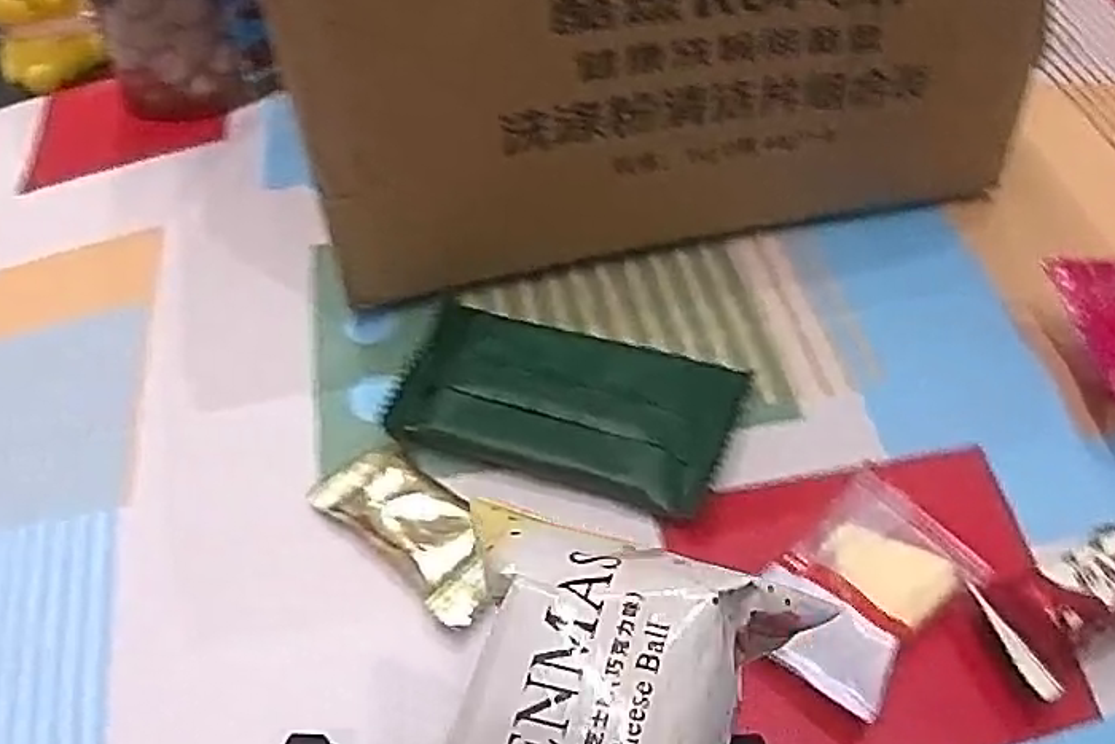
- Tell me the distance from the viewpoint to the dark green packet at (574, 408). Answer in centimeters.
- 25.8 cm
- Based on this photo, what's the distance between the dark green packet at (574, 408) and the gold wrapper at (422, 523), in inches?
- 2.0 in
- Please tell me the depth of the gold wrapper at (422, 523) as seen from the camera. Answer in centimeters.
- 24.3 cm
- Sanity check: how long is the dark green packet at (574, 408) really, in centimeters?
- 8.8 cm
